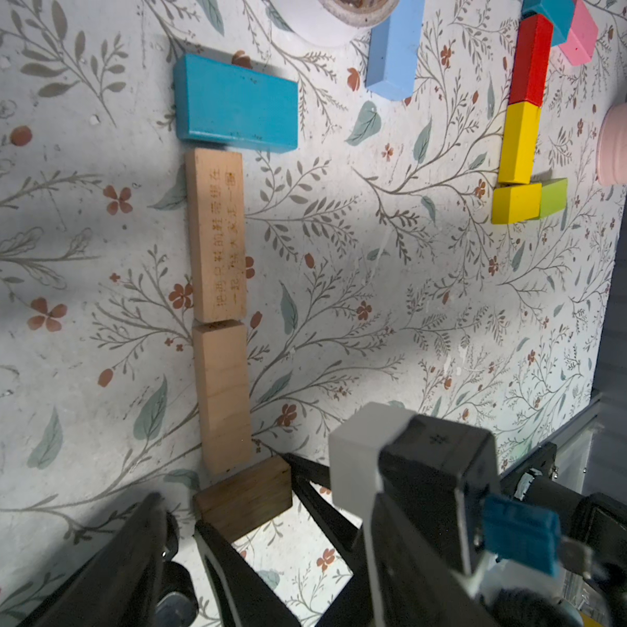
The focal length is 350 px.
The breadth of the engraved tan block at [216, 236] is about 0.027 m.
Comparing the teal block at [234, 104] with the plain tan block at [225, 396], the object at greater depth is the plain tan block.
The real-world length of the teal block at [234, 104] comes to approximately 0.060 m.
The vector from the engraved tan block at [216, 236] to the teal block at [234, 104] has a length of 0.055 m.
The engraved tan block at [216, 236] appears at a camera distance of 0.166 m.
